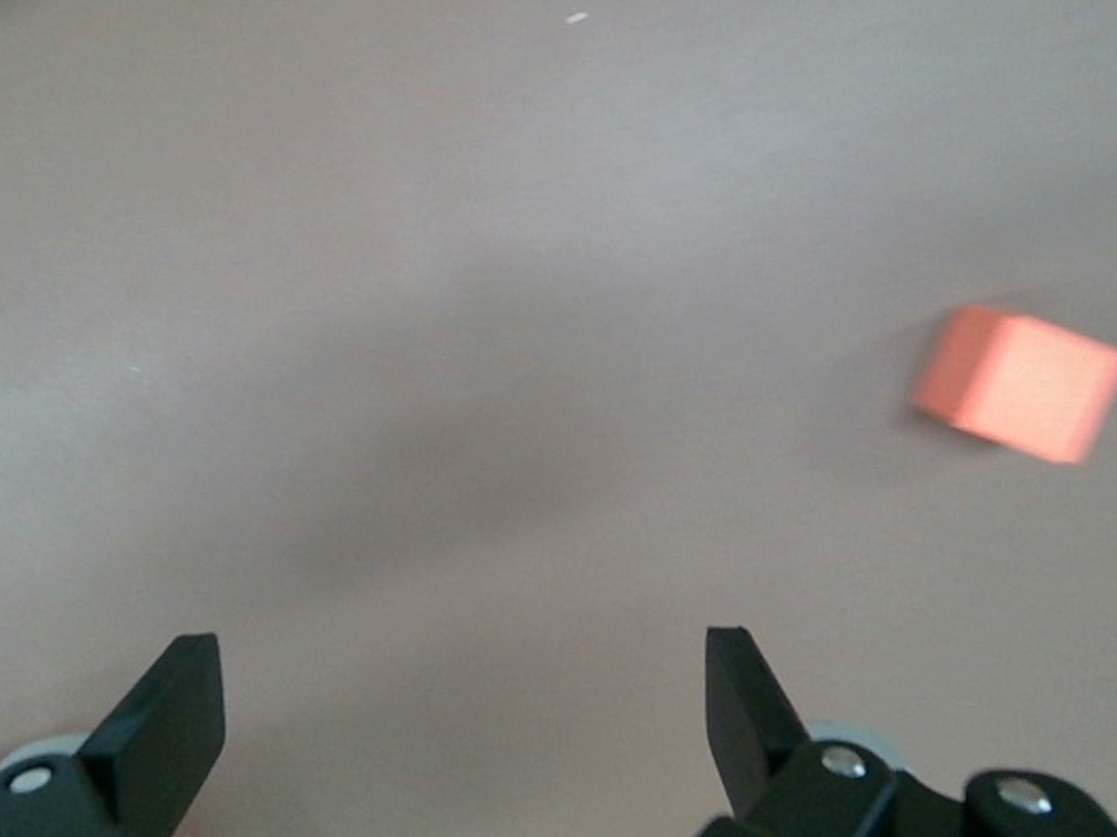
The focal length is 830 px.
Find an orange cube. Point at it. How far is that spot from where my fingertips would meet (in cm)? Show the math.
Where the fingertips would meet: at (465, 644), depth ≈ 16.4 cm
Orange cube: at (1020, 383), depth ≈ 41.1 cm
Forward = object depth − fingertip depth = 41.1 − 16.4 = 24.7 cm
Right of the fingertips ≈ 26.3 cm
Down from the fingertips ≈ -4.1 cm
Distance = √(forward² + right² + down²) = √(24.7² + 26.3² + (-4.1)²) = 36.3 cm
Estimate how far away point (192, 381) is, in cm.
50.1
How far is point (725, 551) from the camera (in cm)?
49.3
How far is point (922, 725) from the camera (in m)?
0.498
